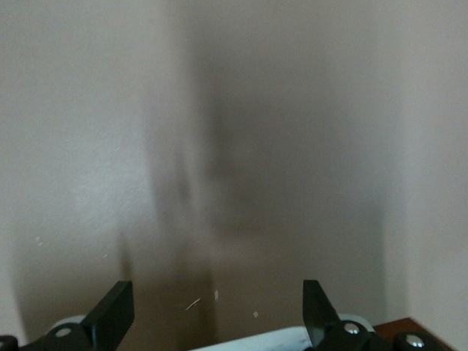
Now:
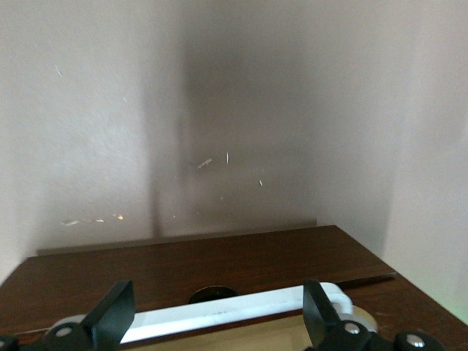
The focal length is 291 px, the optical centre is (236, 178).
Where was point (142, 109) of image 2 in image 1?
[124, 262]
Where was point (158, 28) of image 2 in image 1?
[132, 184]
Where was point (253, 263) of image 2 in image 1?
out of view
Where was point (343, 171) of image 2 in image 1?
[346, 289]
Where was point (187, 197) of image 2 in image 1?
[178, 340]
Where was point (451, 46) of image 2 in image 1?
[444, 146]
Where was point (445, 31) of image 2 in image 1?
[434, 134]
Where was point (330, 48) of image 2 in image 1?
[311, 172]
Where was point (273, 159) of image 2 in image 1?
[266, 289]
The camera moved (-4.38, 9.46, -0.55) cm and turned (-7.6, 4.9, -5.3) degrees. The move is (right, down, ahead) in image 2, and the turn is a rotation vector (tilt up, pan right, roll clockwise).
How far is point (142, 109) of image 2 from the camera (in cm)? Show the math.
Match in image 1: (124, 262)
Lens distortion: small
Without the rotation = (124, 262) rotated by (7.6, -4.9, 5.3) degrees = (92, 212)
Parallax in y = 212 − 109 = 103 px
Pixels from centre = 212 − 178 = 34 px
Depth = (focal length × move down − pixels from centre × move ahead) ÷ parallax = (291 × 9.46 − 34 × (-0.55)) ÷ 103 = (2752.86 − (-18.7)) ÷ 103 = 2771.56 ÷ 103 = 26.9 cm
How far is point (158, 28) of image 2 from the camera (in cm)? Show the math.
Match in image 1: (132, 184)
Lens distortion: small
Without the rotation = (132, 184) rotated by (7.6, -4.9, 5.3) degrees = (104, 134)
Parallax in y = 134 − 28 = 106 px
Pixels from centre = 134 − 178 = -44 px
Depth = (focal length × move down − pixels from centre × move ahead) ÷ parallax = (291 × 9.46 − (-44) × (-0.55)) ÷ 106 = (2752.86 − 24.2) ÷ 106 = 2728.66 ÷ 106 = 25.7 cm
